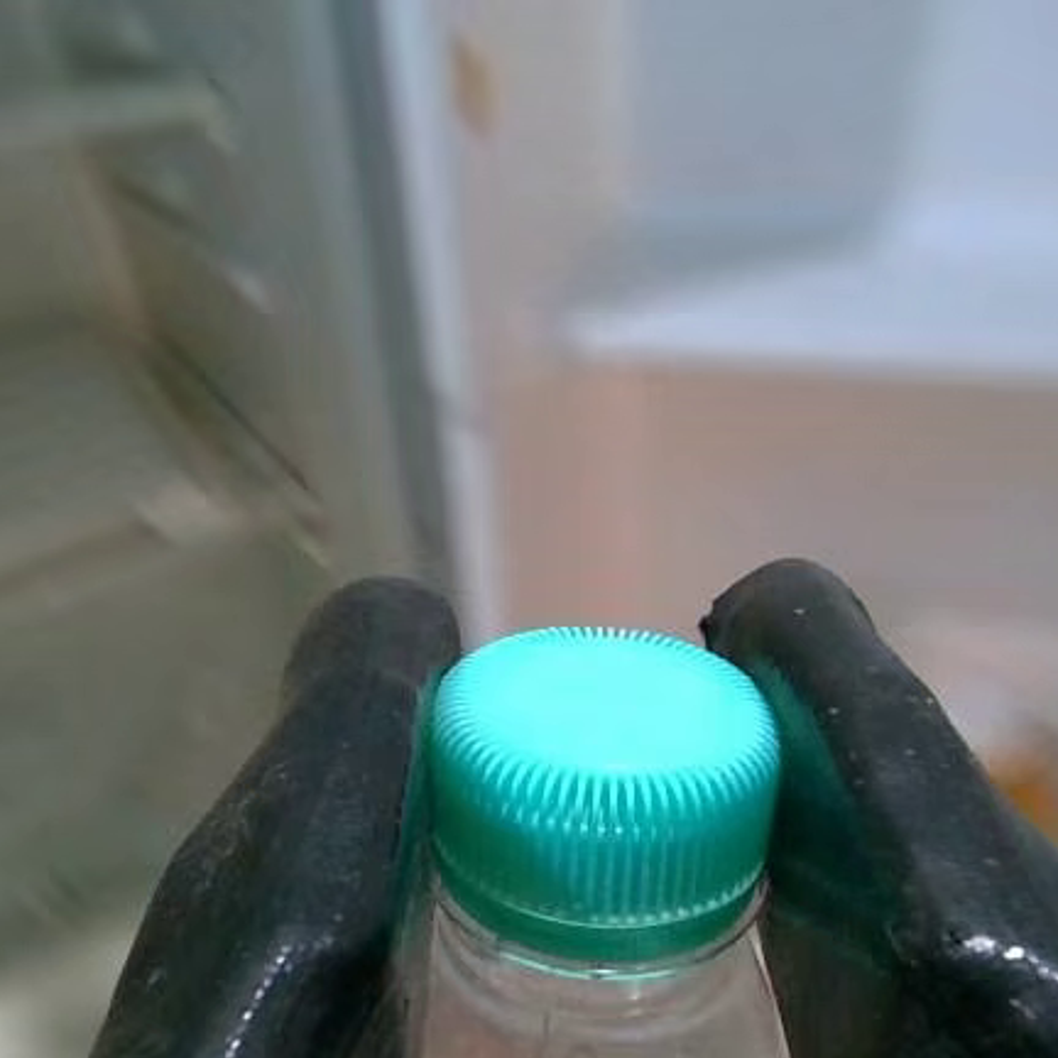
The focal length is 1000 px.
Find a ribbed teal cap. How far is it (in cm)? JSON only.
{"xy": [603, 757], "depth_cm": 7.3}
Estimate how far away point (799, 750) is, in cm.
7.5
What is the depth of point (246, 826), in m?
0.06
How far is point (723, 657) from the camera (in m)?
0.09
